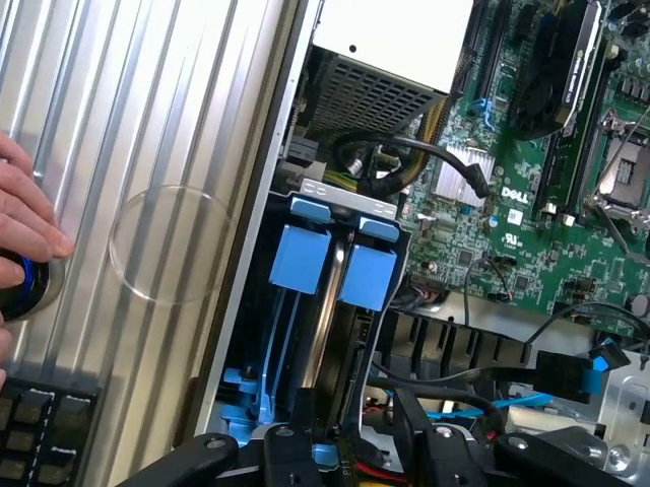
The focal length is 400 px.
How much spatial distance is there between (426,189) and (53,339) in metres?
0.318

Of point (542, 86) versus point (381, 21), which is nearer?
point (381, 21)

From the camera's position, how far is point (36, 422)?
0.901 feet

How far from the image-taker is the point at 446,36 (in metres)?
0.172

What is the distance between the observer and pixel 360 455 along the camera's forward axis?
0.159 m

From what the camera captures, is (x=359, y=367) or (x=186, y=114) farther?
(x=186, y=114)

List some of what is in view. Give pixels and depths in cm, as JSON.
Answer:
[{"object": "disk", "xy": [331, 315], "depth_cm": 18.4}, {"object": "keyboard", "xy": [37, 427], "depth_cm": 27.5}]

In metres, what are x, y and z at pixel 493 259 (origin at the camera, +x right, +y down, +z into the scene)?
(0.146, 0.010, 0.344)

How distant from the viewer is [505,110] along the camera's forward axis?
1.122 feet

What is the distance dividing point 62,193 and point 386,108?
0.255 meters

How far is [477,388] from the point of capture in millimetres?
260

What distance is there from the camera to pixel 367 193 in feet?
0.821

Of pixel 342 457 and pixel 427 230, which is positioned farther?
pixel 427 230

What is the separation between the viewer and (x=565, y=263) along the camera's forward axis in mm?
359

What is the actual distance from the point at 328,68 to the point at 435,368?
0.189 m

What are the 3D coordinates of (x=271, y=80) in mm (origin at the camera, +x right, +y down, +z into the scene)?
(-44, -140, 332)

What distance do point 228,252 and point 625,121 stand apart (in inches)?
14.79

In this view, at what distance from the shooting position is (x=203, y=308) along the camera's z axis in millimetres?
328
